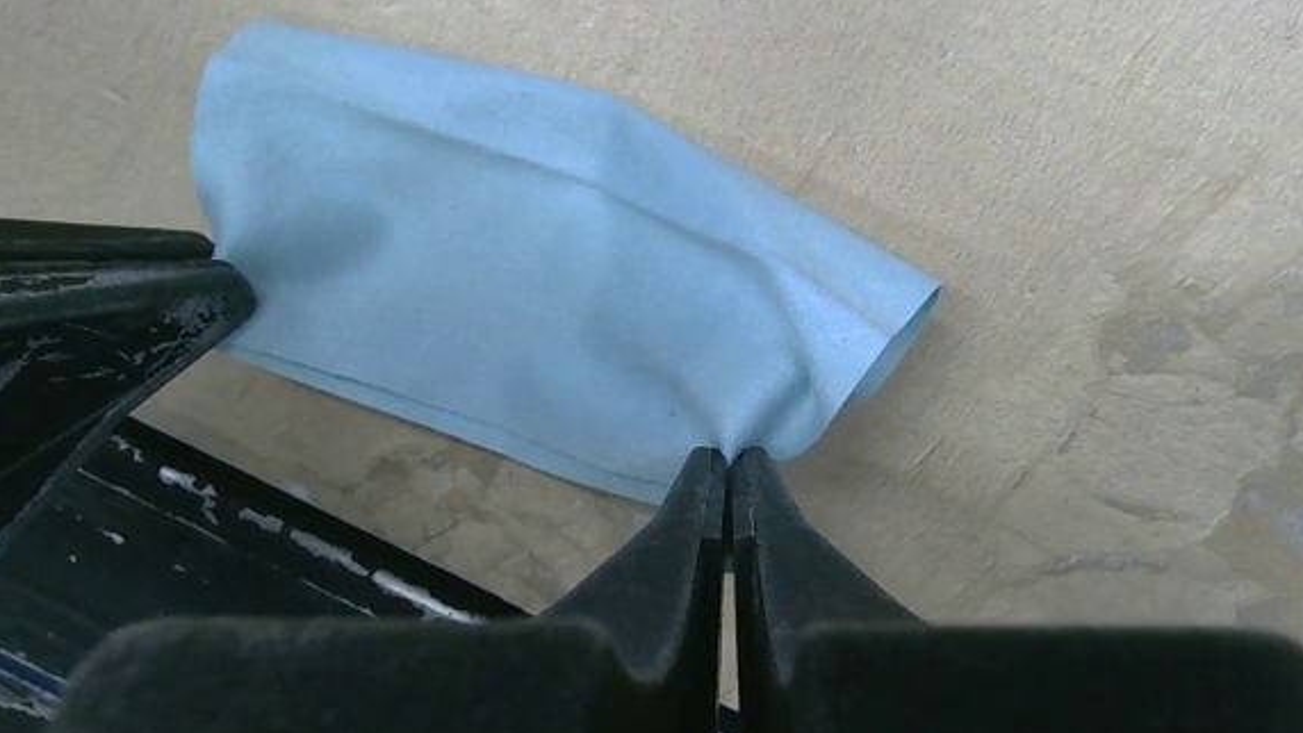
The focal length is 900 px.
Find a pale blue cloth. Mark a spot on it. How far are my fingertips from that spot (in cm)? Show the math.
Where the fingertips would meet: at (730, 469), depth ≈ 15.0 cm
Pale blue cloth: at (486, 253), depth ≈ 16.2 cm
Ahead = object depth − fingertip depth = 16.2 − 15.0 = 1.2 cm
Right of the fingertips ≈ -4.4 cm
Down from the fingertips ≈ -3.8 cm
Distance = √(ahead² + right² + down²) = √(1.2² + (-4.4)² + (-3.8)²) = 5.9 cm
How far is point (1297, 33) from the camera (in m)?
0.149
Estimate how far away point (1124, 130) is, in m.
0.156
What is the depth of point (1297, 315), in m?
0.158
